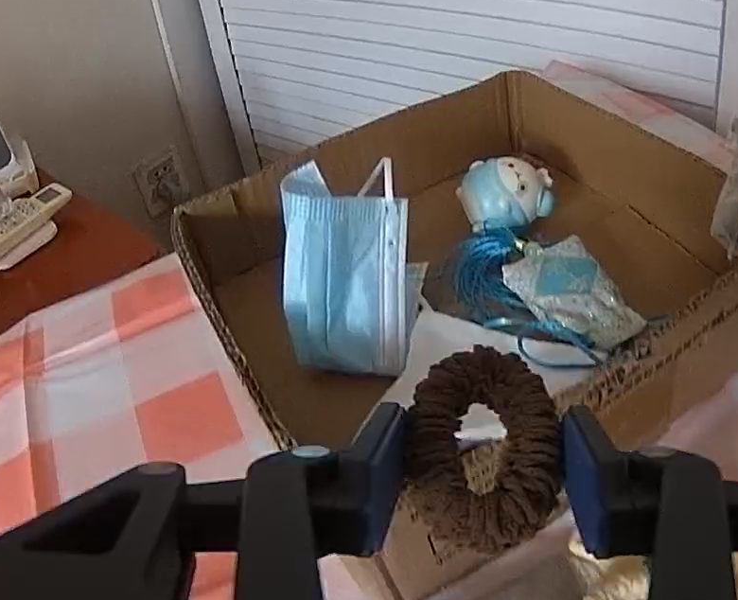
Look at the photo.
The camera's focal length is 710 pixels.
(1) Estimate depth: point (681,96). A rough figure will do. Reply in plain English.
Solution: Point (681,96) sits about 55 centimetres away.
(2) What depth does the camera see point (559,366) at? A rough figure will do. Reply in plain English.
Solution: Maybe 32 centimetres.
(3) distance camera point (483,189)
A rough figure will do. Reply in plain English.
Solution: It's 39 centimetres away.
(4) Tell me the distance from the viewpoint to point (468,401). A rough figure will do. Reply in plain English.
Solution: I'd estimate 15 centimetres.
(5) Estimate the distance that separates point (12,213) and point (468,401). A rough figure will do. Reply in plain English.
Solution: Roughly 64 centimetres.
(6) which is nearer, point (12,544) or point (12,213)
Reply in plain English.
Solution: Point (12,544) is closest.
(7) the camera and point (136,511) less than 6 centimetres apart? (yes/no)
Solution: No.
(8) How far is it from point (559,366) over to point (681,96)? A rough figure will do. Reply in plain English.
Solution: Approximately 36 centimetres.
